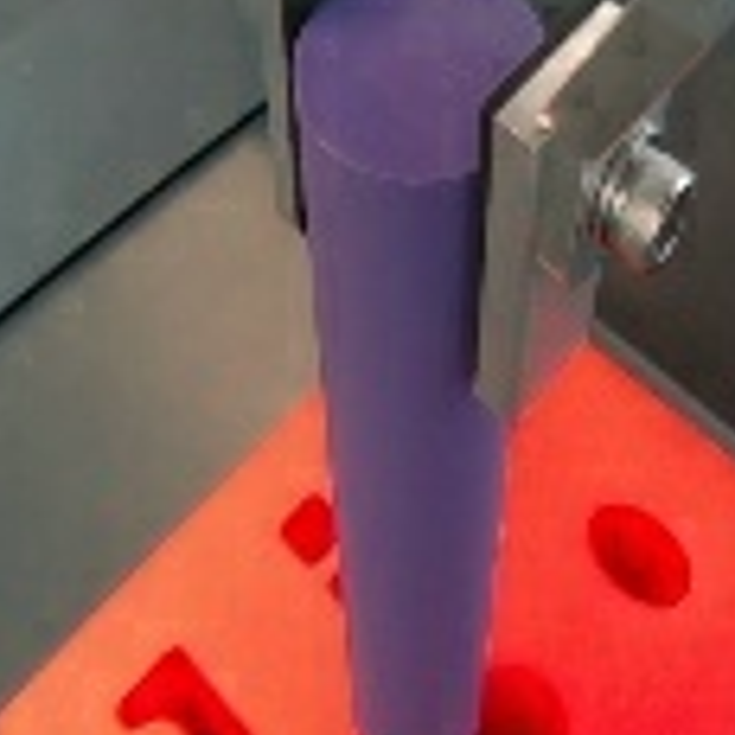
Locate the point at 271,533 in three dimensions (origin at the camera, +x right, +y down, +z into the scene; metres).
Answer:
(-0.033, 0.043, 0.341)

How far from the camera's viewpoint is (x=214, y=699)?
314 millimetres

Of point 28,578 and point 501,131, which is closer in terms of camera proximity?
point 501,131

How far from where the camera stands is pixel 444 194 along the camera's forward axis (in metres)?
0.116

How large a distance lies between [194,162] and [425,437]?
1.264 feet

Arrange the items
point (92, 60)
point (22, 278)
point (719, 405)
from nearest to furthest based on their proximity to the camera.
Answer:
1. point (719, 405)
2. point (22, 278)
3. point (92, 60)

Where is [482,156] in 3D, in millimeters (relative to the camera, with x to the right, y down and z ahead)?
(13, -18, 115)

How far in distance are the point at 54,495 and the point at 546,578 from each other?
0.203m

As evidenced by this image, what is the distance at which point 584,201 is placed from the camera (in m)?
0.106

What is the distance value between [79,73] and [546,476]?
0.907 feet

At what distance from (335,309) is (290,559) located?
20.9 cm

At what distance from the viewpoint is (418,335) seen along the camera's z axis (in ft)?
0.426

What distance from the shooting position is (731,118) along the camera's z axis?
0.382 m

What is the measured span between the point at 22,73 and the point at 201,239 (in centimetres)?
10.0

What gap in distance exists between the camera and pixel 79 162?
1.572 ft

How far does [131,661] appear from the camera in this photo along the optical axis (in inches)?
12.43

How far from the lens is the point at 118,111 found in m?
0.492

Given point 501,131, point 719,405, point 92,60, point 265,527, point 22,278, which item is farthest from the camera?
point 92,60

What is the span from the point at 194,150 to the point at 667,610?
0.975 ft

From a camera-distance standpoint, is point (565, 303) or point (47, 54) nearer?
point (565, 303)

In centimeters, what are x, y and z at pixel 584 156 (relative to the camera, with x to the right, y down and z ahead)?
(2.2, -1.6, 10.4)

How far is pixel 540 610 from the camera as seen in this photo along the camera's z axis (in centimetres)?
32.1

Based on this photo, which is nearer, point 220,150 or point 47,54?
point 47,54
